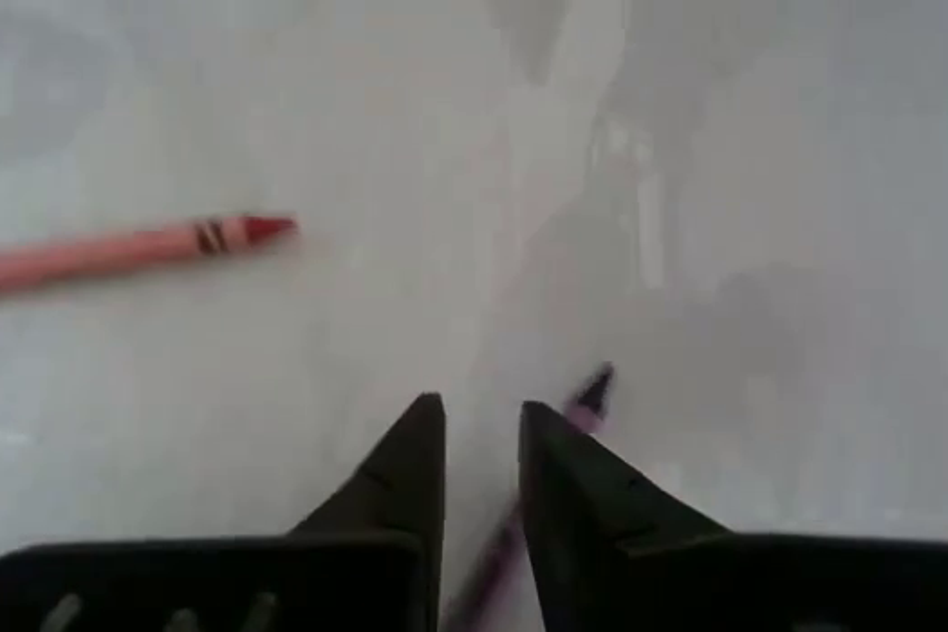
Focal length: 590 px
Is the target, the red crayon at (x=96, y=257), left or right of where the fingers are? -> Left
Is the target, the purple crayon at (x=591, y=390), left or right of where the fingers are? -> Right
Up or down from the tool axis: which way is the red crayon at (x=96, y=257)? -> Up
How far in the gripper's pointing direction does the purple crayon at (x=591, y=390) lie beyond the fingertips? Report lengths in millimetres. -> 31 millimetres
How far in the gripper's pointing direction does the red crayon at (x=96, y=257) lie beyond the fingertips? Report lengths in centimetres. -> 4.9 centimetres
